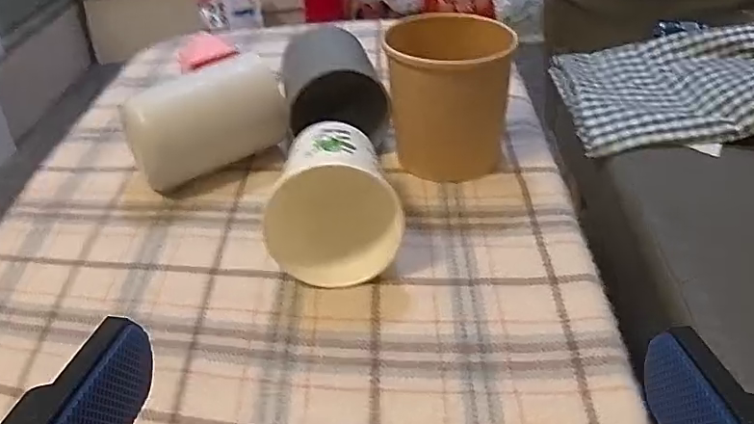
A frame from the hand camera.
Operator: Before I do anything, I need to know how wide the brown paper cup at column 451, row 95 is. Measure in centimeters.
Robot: 7.4
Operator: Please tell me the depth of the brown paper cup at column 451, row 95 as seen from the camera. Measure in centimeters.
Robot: 35.4
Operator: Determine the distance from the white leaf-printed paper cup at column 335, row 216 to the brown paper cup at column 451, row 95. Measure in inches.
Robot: 4.2
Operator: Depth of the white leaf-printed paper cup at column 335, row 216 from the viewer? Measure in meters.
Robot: 0.300
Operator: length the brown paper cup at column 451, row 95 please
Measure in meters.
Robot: 0.122
